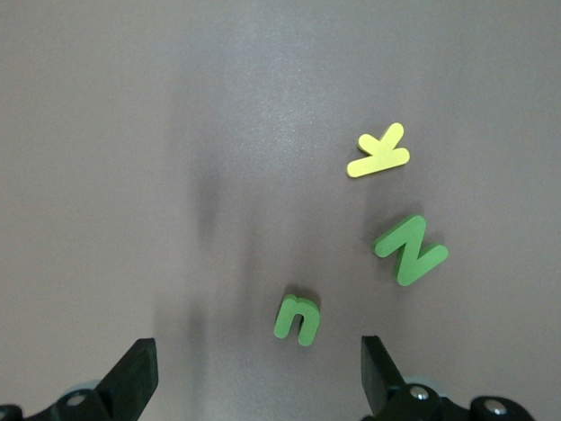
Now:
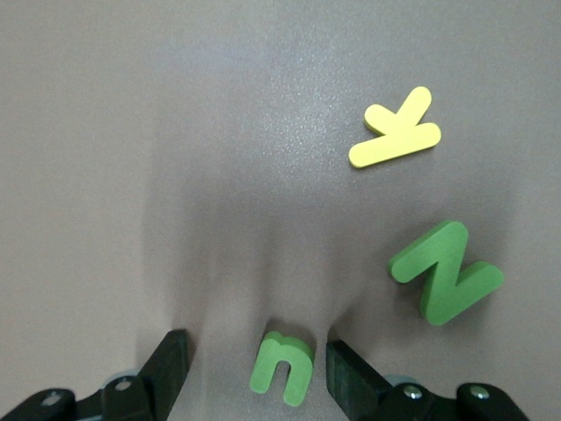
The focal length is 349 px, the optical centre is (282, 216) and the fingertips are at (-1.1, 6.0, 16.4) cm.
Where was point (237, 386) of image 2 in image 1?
[264, 333]
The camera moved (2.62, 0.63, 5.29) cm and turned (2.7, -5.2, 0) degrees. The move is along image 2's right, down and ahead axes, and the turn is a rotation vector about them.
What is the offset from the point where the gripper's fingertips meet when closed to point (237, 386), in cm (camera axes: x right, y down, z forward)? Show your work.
Match in image 1: (264, 333)
Lens distortion: small
Without the rotation = (264, 333) rotated by (-2.7, 5.2, 0) degrees = (296, 352)
Parallax in x = 296 − 237 = 59 px
Pixels from centre = 296 − 282 = 14 px
Depth = (focal length × move right − pixels from centre × move ahead) / parallax = (349 × 2.62 − 14 × 5.29) / 59 = (914.38 − 74.06) / 59 = 840.32 / 59 = 14.2 cm
Right of the camera = (x − centre x) × depth / focal length = (237 − 282) × 14.2 / 349 = -1.8 cm
Down from the camera = (y − centre y) × depth / focal length = (386 − 216) × 14.2 / 349 = 6.9 cm
From the fingertips = (right, down, depth) − fingertips = (-1.8, 6.9, 14.2) − (-1.1, 6.0, 16.4) = (-0.7, 0.9, -2.2) cm
Between the fingers? yes
